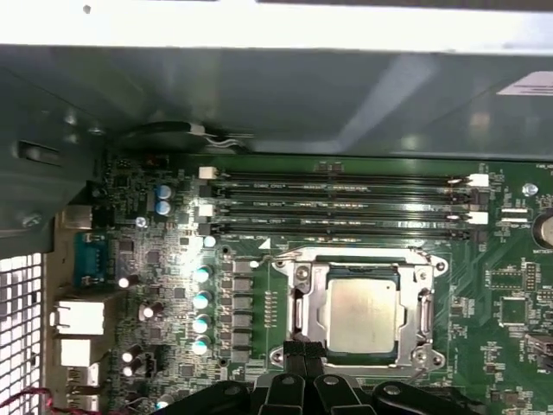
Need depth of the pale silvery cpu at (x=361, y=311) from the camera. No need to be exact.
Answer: 19 cm
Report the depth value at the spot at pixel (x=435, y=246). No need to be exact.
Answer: 20 cm
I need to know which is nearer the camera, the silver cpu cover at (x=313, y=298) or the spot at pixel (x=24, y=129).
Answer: the spot at pixel (x=24, y=129)
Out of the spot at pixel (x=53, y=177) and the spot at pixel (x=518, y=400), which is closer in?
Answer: the spot at pixel (x=53, y=177)
